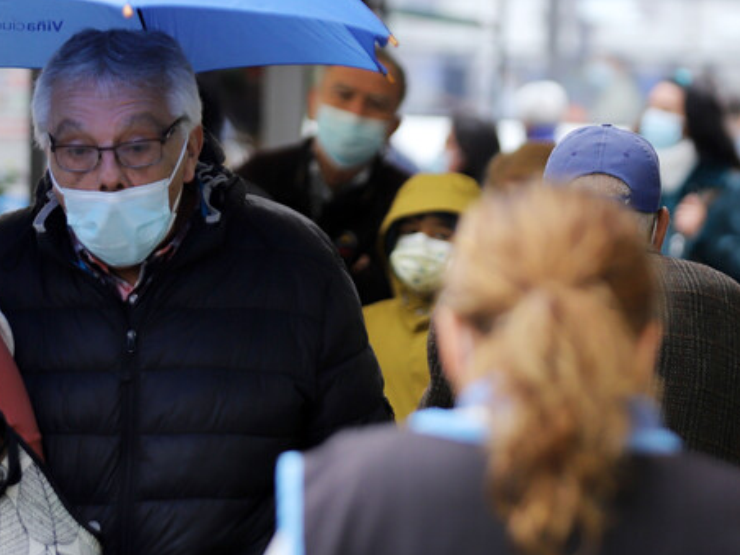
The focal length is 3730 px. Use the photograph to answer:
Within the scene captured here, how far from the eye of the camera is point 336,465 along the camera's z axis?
3.78m

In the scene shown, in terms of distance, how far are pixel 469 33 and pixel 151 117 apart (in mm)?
32524

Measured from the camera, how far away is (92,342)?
266 inches

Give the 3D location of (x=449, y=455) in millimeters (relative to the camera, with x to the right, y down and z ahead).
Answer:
(79, 178, 3726)

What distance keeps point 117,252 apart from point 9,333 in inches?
9.5

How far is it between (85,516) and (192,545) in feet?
0.64

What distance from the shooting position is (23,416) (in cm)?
652

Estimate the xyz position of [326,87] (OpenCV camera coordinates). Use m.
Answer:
(-0.14, -0.61, 12.00)

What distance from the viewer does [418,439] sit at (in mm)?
3768

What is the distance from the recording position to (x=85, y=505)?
262 inches

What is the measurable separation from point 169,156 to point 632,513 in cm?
323

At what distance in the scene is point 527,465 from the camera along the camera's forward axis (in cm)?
362

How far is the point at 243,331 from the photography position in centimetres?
684

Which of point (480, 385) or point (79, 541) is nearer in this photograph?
point (480, 385)

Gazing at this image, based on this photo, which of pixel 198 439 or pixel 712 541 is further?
pixel 198 439

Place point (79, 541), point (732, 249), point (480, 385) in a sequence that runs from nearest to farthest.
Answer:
point (480, 385)
point (79, 541)
point (732, 249)

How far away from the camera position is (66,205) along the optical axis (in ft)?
22.0

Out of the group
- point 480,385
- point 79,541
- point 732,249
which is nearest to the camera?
point 480,385

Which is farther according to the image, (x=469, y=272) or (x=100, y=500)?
(x=100, y=500)

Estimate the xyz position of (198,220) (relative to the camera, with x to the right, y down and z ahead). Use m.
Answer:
(-0.32, -0.11, 7.00)

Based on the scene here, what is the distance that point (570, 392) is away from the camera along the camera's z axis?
3627mm

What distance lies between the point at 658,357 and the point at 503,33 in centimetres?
2937

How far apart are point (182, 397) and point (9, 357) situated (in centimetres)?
32
